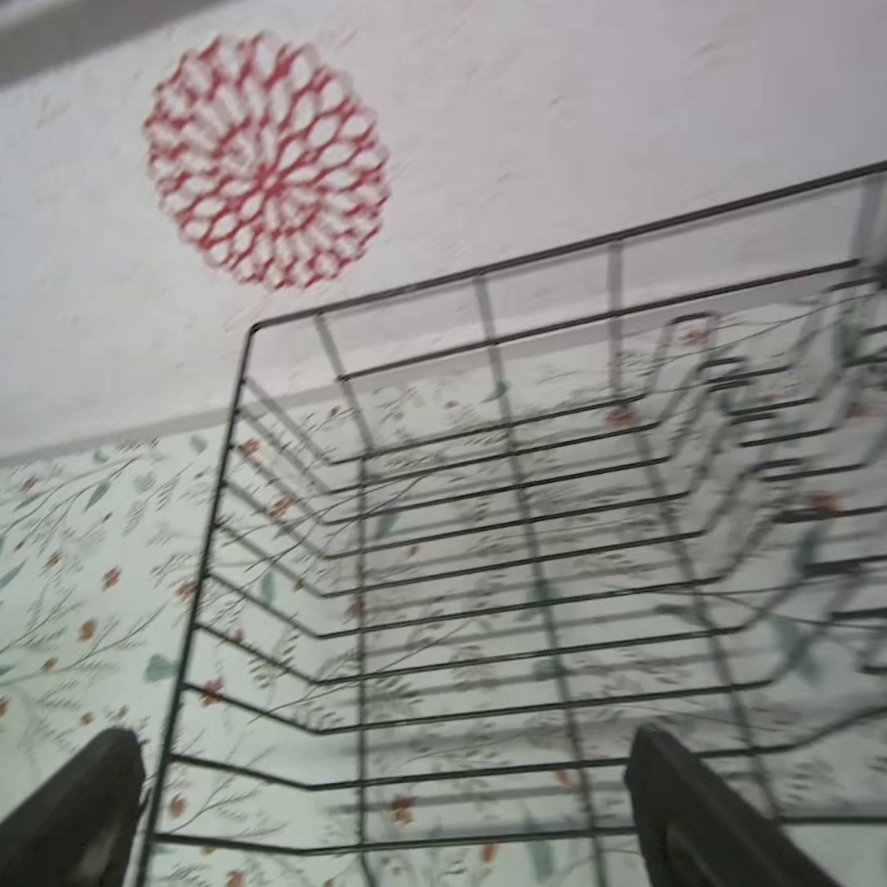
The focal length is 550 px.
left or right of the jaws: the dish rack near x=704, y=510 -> Right
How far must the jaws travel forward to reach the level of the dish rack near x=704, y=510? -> 223 millimetres
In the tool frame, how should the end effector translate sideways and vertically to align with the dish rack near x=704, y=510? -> 200 millimetres to the right and 95 millimetres down
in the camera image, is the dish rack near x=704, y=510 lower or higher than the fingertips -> Higher
